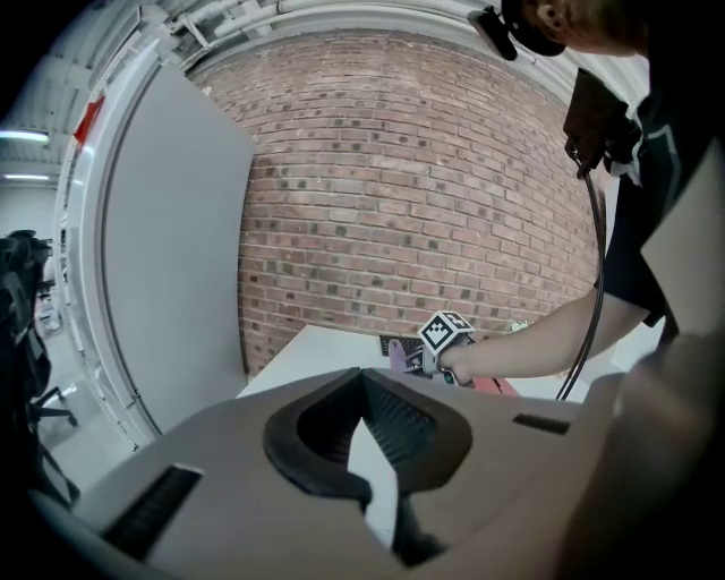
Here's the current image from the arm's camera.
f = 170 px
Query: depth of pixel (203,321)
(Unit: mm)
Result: 456 millimetres.
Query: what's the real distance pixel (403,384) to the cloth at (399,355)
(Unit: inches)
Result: 14.3 inches.
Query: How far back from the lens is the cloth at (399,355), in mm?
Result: 414 millimetres.
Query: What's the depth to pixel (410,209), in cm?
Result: 60.9 centimetres.
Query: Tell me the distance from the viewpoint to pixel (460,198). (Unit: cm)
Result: 58.8 centimetres.
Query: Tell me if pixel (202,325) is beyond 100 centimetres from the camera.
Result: No.
